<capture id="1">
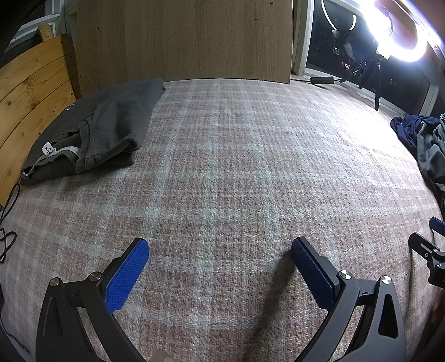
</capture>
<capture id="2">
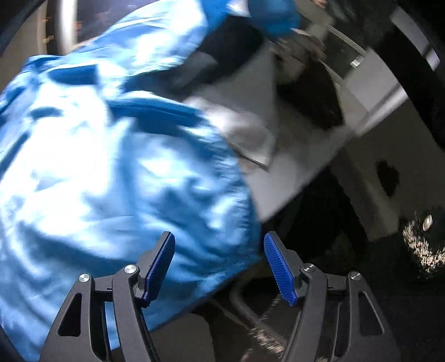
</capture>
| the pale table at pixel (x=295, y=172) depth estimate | 296mm |
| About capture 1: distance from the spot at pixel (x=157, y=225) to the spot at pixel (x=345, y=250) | 150mm |
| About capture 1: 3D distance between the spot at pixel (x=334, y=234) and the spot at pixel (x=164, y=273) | 130mm |
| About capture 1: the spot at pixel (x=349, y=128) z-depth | 221mm |
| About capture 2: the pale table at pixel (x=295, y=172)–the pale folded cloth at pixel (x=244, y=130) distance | 119mm |
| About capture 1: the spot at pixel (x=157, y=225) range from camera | 120mm |
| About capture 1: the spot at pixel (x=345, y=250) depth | 104mm |
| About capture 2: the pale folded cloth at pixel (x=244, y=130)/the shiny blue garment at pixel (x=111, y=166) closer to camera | the shiny blue garment |
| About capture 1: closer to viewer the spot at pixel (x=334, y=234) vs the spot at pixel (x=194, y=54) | the spot at pixel (x=334, y=234) |
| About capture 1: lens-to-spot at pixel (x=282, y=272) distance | 99mm |
